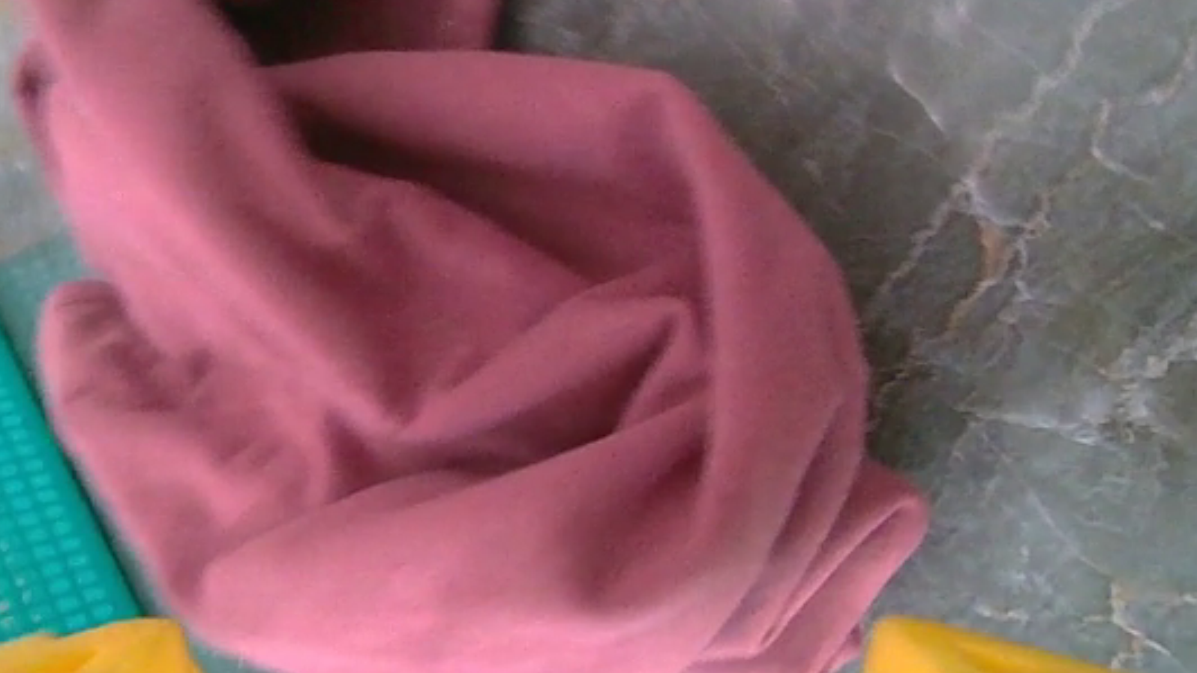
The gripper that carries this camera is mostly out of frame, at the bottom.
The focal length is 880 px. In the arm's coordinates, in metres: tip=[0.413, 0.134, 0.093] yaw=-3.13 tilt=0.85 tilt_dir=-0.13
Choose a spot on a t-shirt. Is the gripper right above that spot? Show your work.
T-shirt: pixel (471, 428)
Going straight down, the gripper lands at: (601, 612)
Offset right in the image ~ -0.033 m
Offset up in the image ~ 0.009 m
Image right, in the arm's axes = (cos(yaw), sin(yaw)) = (cos(-3.13), sin(-3.13)) = (-1.000, -0.012)
Image up, in the arm's axes = (-sin(yaw), cos(yaw)) = (0.012, -1.000)
Move = offset right * image right + offset up * image up = -0.033 * (-1.000, -0.012) + 0.009 * (0.012, -1.000) = (0.033, -0.009) m
New position = tip + move = (0.413, 0.134) + (0.033, -0.009) = (0.446, 0.125) m
Distance to move = sqrt(0.033**2 + (-0.009)**2) = 0.034 m
Lined up (within 0.02 m)? 0.034 >= 0.02, so no
